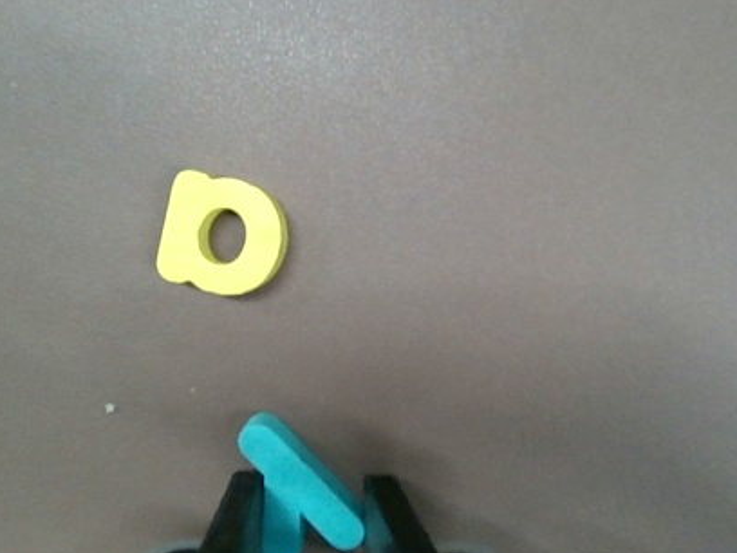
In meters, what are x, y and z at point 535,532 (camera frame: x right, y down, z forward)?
(0.037, 0.057, 0.156)

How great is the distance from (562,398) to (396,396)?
36 millimetres

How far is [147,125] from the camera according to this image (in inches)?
6.04

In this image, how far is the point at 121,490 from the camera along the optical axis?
0.532 ft

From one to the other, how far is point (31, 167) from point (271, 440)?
0.267 ft

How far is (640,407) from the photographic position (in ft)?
0.50

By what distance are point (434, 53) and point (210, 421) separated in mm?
95

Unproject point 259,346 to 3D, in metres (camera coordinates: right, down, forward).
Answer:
(-0.024, 0.015, 0.156)

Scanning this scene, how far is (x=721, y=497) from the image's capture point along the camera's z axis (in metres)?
0.15

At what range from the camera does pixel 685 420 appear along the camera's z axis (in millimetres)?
152

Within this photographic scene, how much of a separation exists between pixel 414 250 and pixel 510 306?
0.079 ft

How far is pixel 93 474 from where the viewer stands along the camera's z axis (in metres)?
0.16

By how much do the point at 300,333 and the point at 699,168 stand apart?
0.303ft

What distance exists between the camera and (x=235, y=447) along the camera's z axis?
0.16 m

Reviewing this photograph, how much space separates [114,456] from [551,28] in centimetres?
13.6

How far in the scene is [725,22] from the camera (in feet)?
0.47

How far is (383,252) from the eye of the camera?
0.15 metres

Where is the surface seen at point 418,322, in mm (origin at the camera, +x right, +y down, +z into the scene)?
(11, 10, 154)
